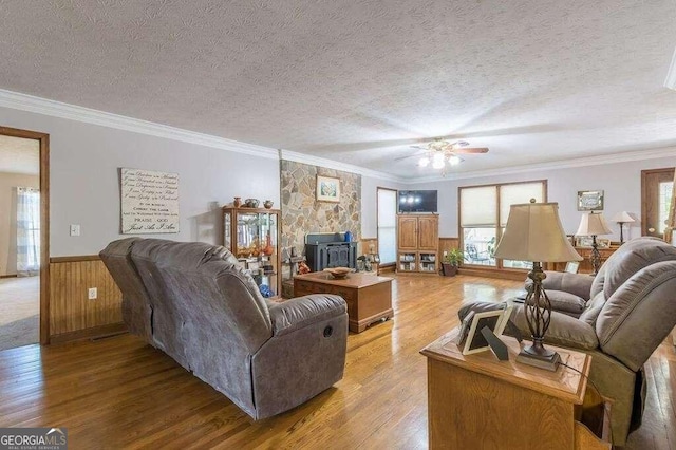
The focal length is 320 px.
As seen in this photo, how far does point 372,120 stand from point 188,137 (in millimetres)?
2468

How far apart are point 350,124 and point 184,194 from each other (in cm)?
238

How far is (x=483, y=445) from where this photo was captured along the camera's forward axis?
1.36 metres

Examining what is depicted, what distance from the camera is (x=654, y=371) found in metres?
2.59

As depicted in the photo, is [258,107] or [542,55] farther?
[258,107]

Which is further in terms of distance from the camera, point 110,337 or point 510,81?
point 110,337

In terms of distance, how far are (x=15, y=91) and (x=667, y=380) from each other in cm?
607

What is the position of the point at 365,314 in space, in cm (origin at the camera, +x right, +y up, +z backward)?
(32, -102, -363)

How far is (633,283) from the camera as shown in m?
1.61

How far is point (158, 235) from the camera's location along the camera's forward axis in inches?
157

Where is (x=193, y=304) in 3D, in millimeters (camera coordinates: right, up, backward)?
(-906, -501, -1987)

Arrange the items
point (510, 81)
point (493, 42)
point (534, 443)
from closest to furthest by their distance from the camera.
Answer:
point (534, 443) < point (493, 42) < point (510, 81)

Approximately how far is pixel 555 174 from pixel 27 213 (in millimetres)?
11550

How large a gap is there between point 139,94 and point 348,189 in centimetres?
419

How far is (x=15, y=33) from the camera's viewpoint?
2.04 m

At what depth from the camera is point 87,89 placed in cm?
290

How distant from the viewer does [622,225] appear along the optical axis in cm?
555

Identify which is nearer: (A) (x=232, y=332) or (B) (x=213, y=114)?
(A) (x=232, y=332)

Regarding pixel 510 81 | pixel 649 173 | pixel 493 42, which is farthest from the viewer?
pixel 649 173

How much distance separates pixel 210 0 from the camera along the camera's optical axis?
177 cm

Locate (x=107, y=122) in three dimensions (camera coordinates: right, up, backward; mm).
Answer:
(-2609, 1164, -3574)

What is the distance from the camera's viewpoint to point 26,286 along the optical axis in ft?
19.5

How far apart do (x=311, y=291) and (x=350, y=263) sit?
91.2 inches
